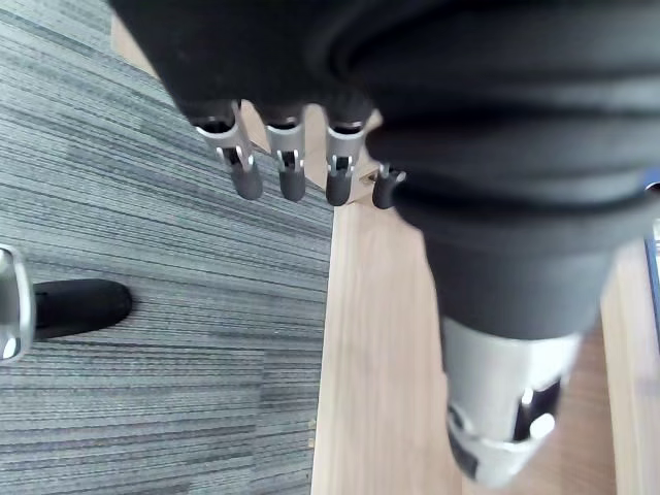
Operator: i need the depth for the spot at (334, 182)
(Unit: millimeters) Answer in a sentence.
Robot: Relative to the camera, the spot at (334, 182) sits at a depth of 160 mm.
Operator: i need the depth for the spot at (90, 476)
(Unit: millimeters) Answer in a sentence.
Robot: Relative to the camera, the spot at (90, 476) sits at a depth of 377 mm.
Operator: i need the depth for the spot at (48, 97)
(Unit: millimeters) Answer in a sentence.
Robot: Relative to the camera, the spot at (48, 97) sits at a depth of 404 mm.
Operator: i need the depth for the spot at (243, 363)
(Unit: millimeters) Answer in a sentence.
Robot: Relative to the camera, the spot at (243, 363) sits at a depth of 505 mm.
Operator: i need the depth for the spot at (79, 101)
(Unit: millimeters) Answer in a sentence.
Robot: Relative to the camera, the spot at (79, 101) sits at a depth of 424 mm.
Operator: i need the depth for the spot at (291, 276)
(Unit: millimeters) Answer in a sentence.
Robot: Relative to the camera, the spot at (291, 276) sits at a depth of 577 mm.
Operator: So how far away from us is the spot at (163, 315) in this picture? (Unit: millimeters) Answer in a sentence.
Robot: Looking through the camera, the spot at (163, 315) is about 448 mm away.
Operator: Based on this photo, what's the distance between the spot at (48, 97) and the spot at (79, 101)? (Unit: millimeters) Answer in a sentence.
Robot: Taking depth into account, the spot at (48, 97) and the spot at (79, 101) are 33 mm apart.
